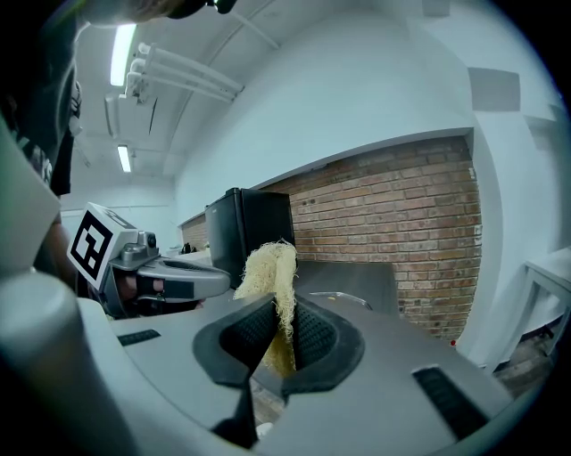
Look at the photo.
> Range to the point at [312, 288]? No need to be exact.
23 inches.
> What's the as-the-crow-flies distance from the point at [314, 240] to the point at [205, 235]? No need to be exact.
I get 84 inches.
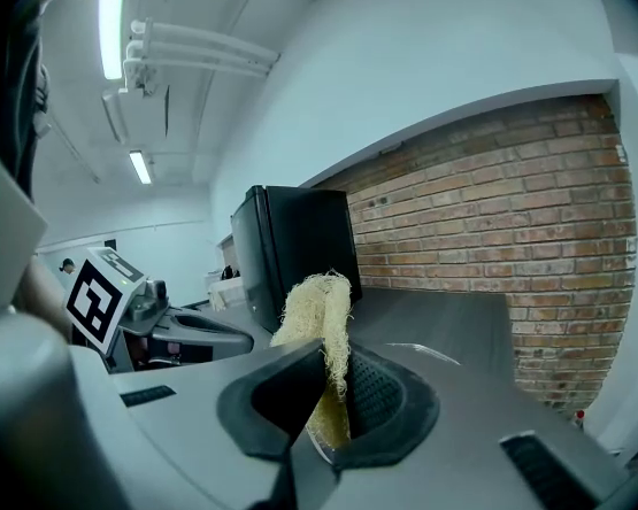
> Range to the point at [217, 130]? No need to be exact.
84 inches.
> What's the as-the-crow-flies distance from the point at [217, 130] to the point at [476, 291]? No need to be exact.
I get 134 inches.
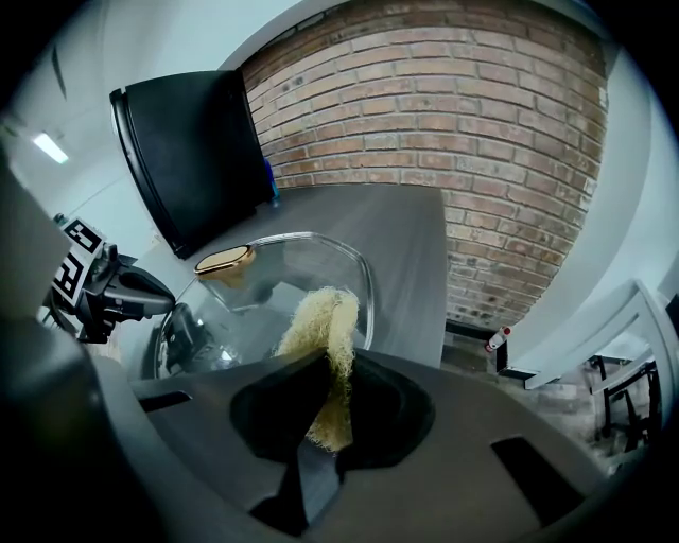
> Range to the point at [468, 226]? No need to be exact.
18 inches.
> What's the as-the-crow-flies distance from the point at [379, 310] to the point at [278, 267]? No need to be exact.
I get 6 inches.
